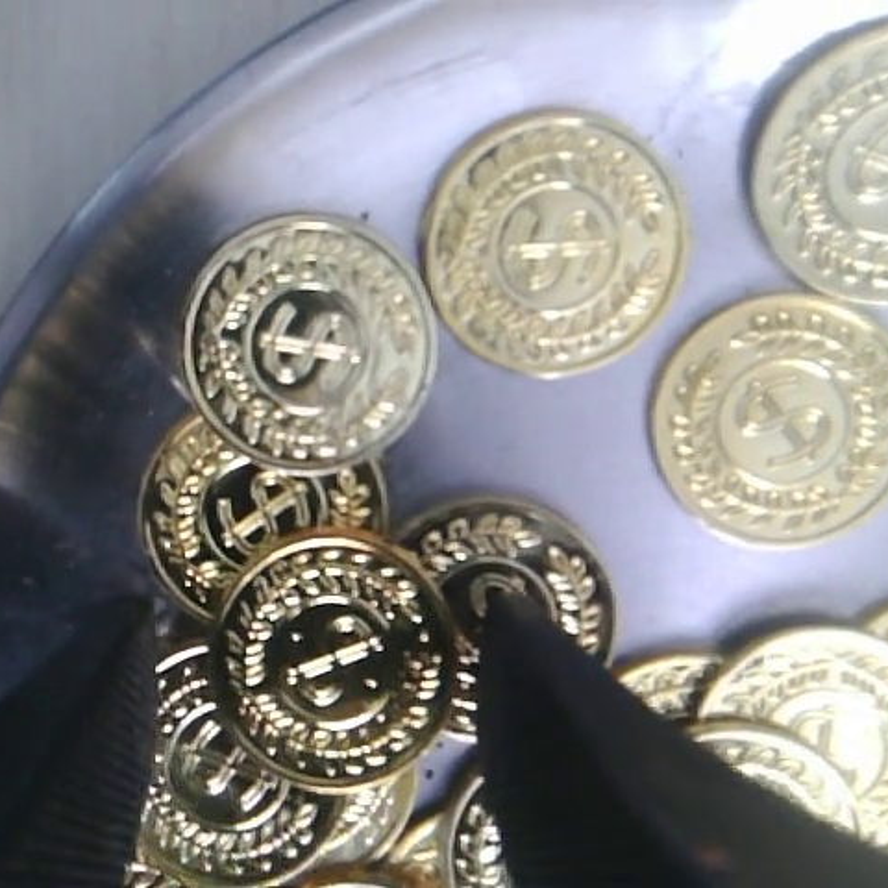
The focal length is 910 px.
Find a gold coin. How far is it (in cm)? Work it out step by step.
Position in the image: (783, 396)
Edge pixels: (780, 295), (780, 542)
Span in pixels = 542 - 295 = 247 px
Real span ≈ 3.4 cm
Depth = focal length × real span / span in pixels = 910 × 3.4 / 247 = 12.5 cm
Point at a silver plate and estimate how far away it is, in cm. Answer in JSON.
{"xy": [346, 115], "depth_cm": 11.8}
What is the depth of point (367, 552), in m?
0.126
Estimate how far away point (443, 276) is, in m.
0.123
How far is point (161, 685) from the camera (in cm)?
12.7
